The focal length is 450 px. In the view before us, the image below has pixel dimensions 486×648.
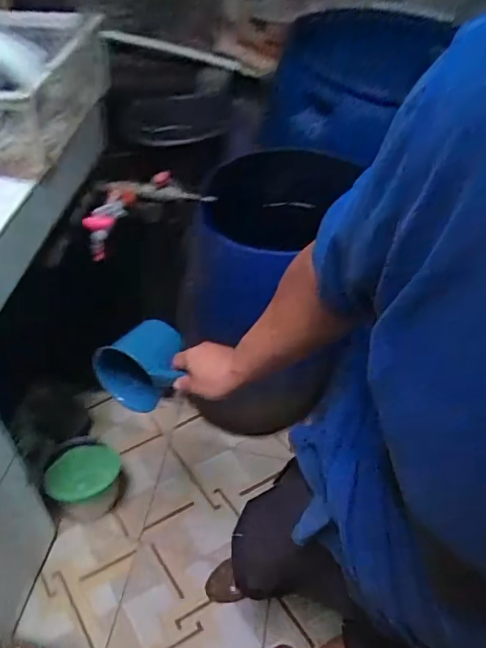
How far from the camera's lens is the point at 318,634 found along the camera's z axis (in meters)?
1.085

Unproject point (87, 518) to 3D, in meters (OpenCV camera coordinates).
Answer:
(-0.470, 0.593, 1.217)

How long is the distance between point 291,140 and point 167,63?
3.077 feet

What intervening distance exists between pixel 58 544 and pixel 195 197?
0.990 meters

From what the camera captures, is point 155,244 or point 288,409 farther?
point 288,409

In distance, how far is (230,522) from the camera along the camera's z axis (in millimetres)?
1311

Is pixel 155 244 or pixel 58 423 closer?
pixel 155 244

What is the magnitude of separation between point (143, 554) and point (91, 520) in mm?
190

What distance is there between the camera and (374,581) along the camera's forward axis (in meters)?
0.407

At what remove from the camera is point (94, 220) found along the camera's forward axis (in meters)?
1.044

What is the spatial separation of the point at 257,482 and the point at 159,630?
1.755 ft

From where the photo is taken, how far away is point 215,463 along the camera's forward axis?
143.1cm

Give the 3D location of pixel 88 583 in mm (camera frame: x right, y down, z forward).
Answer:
(-425, 730, 1079)

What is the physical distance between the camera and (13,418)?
141.1 cm

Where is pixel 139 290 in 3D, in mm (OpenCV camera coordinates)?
(-316, -80, 1349)

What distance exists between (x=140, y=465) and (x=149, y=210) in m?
0.760

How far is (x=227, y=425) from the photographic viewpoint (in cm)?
154.1

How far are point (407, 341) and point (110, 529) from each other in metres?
1.233

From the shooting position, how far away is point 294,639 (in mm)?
1067

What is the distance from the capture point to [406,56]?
1602 mm
